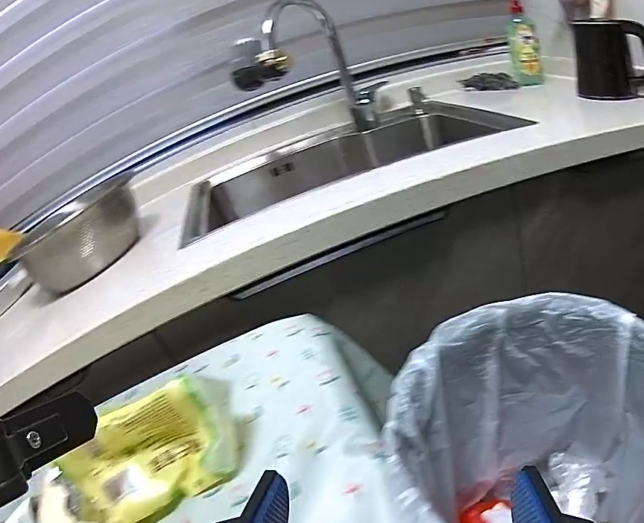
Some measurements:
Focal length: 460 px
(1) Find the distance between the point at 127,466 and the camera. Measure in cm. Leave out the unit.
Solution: 31.7
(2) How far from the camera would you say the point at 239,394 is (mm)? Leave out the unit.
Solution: 408
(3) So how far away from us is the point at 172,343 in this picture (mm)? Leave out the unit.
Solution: 563
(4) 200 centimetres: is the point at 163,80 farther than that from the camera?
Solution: No.
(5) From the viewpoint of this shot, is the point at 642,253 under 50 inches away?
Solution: Yes.
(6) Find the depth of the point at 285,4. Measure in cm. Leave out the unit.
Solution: 74.5
